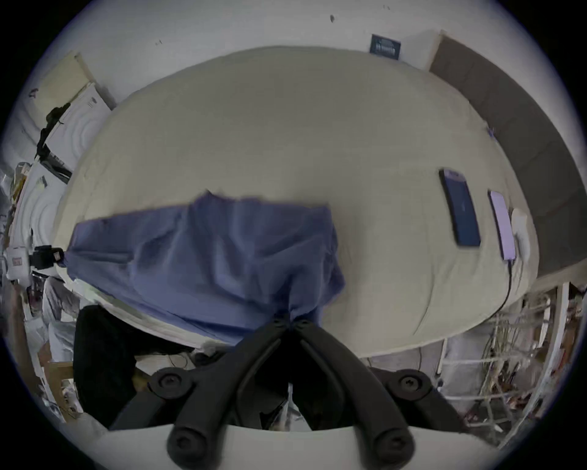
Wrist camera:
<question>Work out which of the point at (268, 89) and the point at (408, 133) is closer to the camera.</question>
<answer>The point at (408, 133).</answer>
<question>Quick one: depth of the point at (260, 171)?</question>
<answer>0.243 metres.</answer>
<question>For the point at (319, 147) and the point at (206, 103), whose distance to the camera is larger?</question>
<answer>The point at (206, 103).</answer>
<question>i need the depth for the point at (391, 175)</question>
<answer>0.235 metres.</answer>
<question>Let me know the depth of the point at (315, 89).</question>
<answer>0.310 metres.</answer>
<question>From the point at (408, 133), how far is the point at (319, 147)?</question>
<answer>0.203 metres.</answer>
